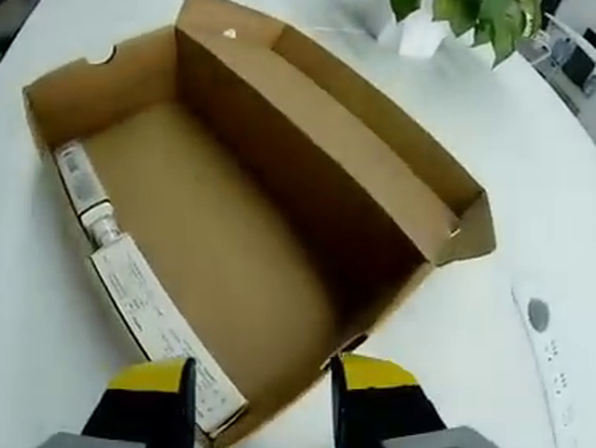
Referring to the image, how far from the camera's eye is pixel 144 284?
0.542ft

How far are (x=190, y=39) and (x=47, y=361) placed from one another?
0.943ft

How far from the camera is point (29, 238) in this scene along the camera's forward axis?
21.8cm

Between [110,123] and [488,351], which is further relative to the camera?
[110,123]

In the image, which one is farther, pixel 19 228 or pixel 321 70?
pixel 321 70

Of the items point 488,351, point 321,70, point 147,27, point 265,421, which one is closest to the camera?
point 265,421

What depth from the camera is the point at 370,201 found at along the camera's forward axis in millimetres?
197

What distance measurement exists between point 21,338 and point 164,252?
139mm

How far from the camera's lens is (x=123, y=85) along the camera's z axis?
26.0 cm

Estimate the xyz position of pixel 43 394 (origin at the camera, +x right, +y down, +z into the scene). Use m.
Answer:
(-0.176, 0.126, 0.165)

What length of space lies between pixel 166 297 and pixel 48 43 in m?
0.473

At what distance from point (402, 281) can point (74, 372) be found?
8.97 inches

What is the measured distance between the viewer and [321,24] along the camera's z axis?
0.482 meters

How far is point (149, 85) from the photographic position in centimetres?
28.3

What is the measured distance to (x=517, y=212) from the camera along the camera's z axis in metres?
0.357

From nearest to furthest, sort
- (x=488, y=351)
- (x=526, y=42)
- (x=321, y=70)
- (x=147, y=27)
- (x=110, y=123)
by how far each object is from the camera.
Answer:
(x=488, y=351), (x=110, y=123), (x=321, y=70), (x=147, y=27), (x=526, y=42)

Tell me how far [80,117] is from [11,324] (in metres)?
0.193

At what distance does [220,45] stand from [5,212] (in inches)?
10.19

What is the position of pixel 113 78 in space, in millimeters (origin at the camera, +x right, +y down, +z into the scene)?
(-162, -130, 247)

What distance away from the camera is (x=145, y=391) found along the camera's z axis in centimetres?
7.7

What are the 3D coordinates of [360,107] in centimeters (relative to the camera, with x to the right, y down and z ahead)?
(6.8, -12.1, 33.3)

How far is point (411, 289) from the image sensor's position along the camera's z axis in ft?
0.556

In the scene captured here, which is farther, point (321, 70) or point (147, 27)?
point (147, 27)
